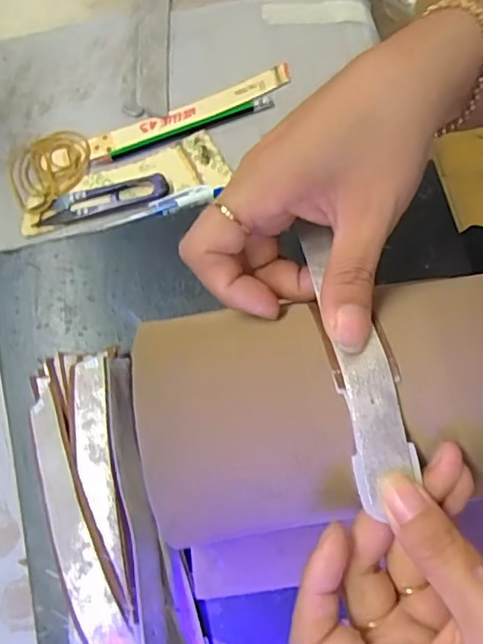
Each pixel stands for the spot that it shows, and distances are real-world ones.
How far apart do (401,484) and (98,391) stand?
0.187 meters

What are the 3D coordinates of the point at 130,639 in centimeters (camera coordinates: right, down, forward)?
(-5.1, 15.0, 25.6)

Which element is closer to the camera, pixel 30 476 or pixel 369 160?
pixel 369 160

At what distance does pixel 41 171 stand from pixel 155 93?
0.106 m

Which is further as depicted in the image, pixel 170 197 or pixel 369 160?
pixel 170 197

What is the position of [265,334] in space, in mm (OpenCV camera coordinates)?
(11, 6, 229)

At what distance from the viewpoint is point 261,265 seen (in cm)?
24.0

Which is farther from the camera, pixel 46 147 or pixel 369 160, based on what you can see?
pixel 46 147

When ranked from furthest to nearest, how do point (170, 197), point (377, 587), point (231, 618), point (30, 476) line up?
point (170, 197)
point (30, 476)
point (231, 618)
point (377, 587)

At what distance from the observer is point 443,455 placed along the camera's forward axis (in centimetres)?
20.3

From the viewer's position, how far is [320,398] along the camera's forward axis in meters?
0.213

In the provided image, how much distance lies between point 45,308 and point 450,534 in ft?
0.909

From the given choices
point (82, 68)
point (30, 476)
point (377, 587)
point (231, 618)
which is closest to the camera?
point (377, 587)

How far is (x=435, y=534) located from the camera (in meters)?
0.185

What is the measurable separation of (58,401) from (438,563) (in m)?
0.230

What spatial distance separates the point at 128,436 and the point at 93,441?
20 mm

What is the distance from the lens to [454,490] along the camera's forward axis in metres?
0.204

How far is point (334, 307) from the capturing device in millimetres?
209

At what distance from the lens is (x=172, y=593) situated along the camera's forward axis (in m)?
0.294

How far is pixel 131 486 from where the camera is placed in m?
0.288

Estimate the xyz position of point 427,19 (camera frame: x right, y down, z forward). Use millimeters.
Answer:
(76, -121, 229)

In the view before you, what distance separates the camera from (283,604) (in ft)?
0.988

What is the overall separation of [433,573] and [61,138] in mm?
407
